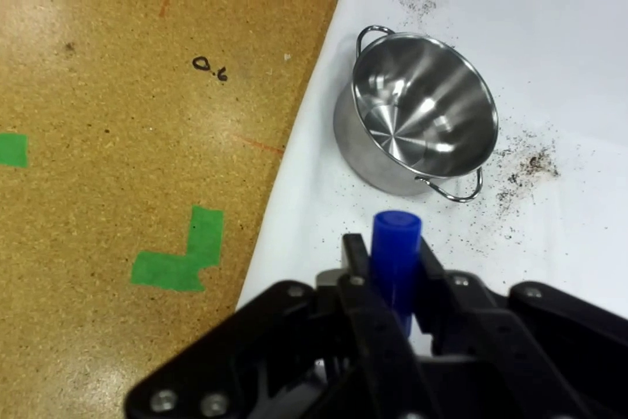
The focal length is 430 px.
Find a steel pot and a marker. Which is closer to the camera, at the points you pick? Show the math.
Steel pot: pixel (416, 115), depth ≈ 35.7 cm
Marker: pixel (395, 234), depth ≈ 13.6 cm
Comparison: 13.6 < 35.7
Closer to the camera: marker
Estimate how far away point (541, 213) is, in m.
0.376
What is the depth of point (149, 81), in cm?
30.8
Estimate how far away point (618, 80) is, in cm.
47.0
